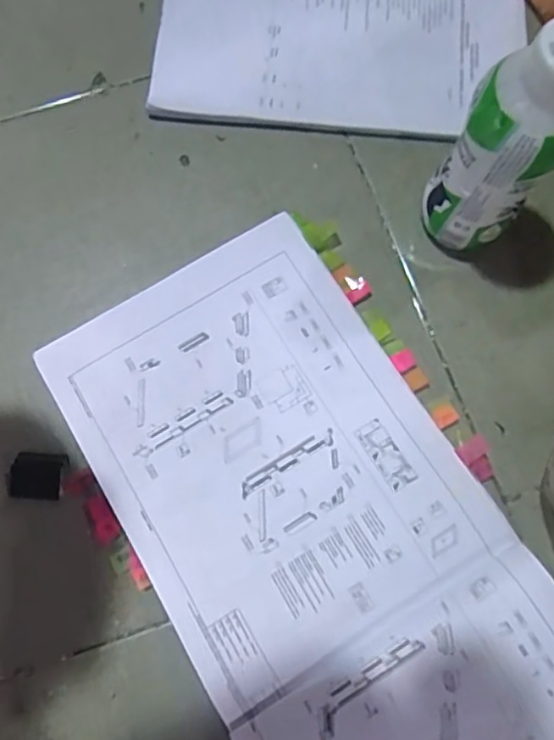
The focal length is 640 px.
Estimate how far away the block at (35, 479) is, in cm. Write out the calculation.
Endpoints: (8, 473), (70, 473)
Actual span ≈ 4.3 cm
Span in the image = 70 - 8 = 62 px
Distance from the camera = focal length × actual span / span in the image = 640 × 4.3 / 62 = 44.4 cm
